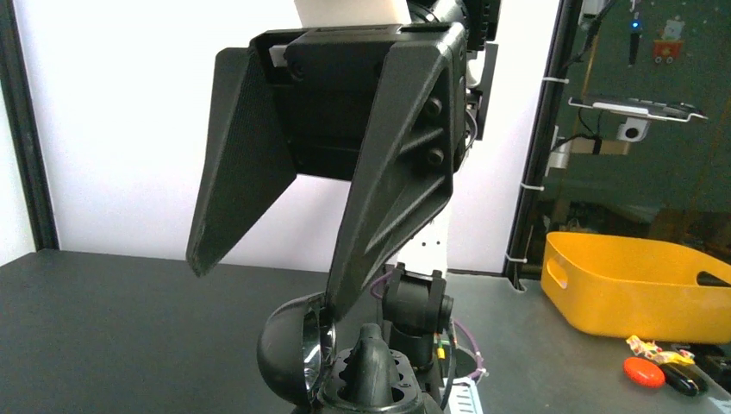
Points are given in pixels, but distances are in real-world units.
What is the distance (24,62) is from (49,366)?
1.939ft

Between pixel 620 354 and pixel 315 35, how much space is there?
684 millimetres

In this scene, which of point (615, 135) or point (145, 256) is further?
point (145, 256)

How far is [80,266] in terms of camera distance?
717mm

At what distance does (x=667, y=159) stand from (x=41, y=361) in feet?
9.440

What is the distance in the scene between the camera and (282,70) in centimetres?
16.1

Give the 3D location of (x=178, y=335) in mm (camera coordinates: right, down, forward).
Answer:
(-282, 187, 553)

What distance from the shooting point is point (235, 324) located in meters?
0.591

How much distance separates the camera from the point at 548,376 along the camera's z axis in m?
0.532

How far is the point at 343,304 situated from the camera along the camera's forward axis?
13.0 centimetres

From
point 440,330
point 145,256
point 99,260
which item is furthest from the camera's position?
point 145,256

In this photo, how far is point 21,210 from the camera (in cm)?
76.3

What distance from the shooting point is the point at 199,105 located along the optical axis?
2.408 feet

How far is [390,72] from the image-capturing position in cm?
12.5

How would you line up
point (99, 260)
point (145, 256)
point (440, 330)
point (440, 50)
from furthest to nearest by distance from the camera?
point (145, 256) > point (99, 260) > point (440, 330) > point (440, 50)

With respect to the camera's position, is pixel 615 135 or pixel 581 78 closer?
pixel 581 78

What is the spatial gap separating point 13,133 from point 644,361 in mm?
1175

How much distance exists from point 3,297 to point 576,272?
949 millimetres

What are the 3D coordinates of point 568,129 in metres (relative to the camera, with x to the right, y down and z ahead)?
(0.392, -0.157, 0.731)

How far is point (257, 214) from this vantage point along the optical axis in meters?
0.170

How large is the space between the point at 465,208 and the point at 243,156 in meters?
0.688

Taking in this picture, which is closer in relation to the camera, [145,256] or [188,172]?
[188,172]

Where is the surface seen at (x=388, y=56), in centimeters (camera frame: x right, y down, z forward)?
(0.7, -5.2, 12.7)
